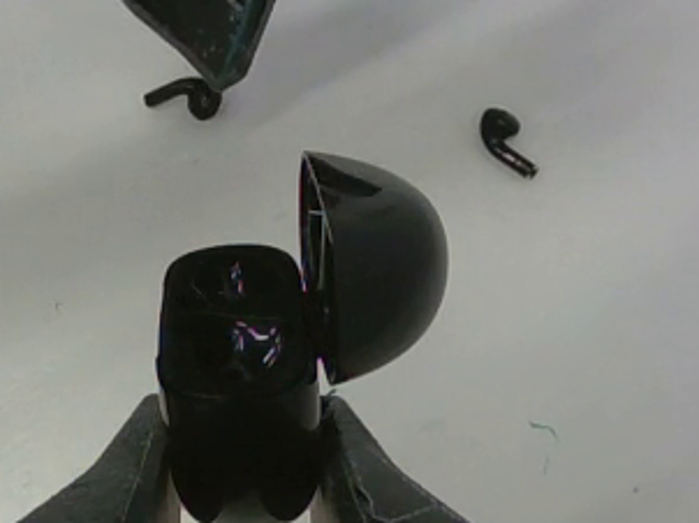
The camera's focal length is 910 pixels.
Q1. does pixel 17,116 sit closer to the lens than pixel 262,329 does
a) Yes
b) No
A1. b

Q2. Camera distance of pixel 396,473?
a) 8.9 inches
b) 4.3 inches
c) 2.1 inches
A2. b

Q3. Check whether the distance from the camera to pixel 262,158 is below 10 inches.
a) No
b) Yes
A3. a

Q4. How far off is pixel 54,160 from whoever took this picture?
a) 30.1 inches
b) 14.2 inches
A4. b

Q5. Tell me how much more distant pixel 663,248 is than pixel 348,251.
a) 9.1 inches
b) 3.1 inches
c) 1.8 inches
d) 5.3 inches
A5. a

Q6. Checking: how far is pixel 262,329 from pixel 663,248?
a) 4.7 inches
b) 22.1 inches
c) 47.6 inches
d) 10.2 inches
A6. d

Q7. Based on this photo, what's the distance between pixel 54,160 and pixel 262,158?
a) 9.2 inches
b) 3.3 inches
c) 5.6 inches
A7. b

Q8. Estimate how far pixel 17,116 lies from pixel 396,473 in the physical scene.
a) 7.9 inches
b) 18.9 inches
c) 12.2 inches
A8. c

